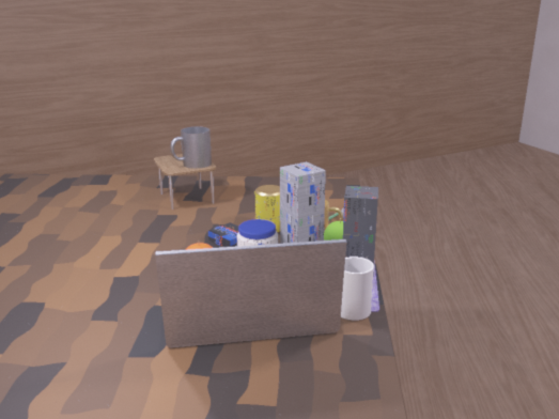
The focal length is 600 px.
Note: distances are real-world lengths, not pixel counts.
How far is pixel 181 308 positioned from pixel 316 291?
0.780 ft

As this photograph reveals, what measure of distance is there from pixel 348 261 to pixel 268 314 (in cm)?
21.0

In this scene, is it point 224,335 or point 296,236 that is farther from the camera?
point 296,236

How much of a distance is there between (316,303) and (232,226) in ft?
1.651

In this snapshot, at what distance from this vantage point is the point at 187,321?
41.30 inches

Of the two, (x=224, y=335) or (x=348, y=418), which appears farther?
(x=224, y=335)

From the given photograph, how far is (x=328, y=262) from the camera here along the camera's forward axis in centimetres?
102.7

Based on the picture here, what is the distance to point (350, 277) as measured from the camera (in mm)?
1120

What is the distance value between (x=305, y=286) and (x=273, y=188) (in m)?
0.523

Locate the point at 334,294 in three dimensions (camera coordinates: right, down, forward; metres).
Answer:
(0.098, 0.152, 1.064)

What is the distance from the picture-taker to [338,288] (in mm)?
1058

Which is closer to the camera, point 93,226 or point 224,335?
point 224,335

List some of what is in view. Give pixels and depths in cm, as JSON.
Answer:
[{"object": "can", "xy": [268, 204], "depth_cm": 150.3}, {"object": "box", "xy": [360, 221], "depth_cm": 126.9}, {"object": "laptop", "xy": [251, 292], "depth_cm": 103.7}, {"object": "mug", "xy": [193, 148], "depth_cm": 166.1}]

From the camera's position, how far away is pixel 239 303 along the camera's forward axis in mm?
1045

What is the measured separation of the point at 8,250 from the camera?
146.4 centimetres

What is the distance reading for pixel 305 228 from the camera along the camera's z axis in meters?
1.282

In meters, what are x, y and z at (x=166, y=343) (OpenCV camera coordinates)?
(-0.201, 0.239, 1.068)

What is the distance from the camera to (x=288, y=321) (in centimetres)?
108.0
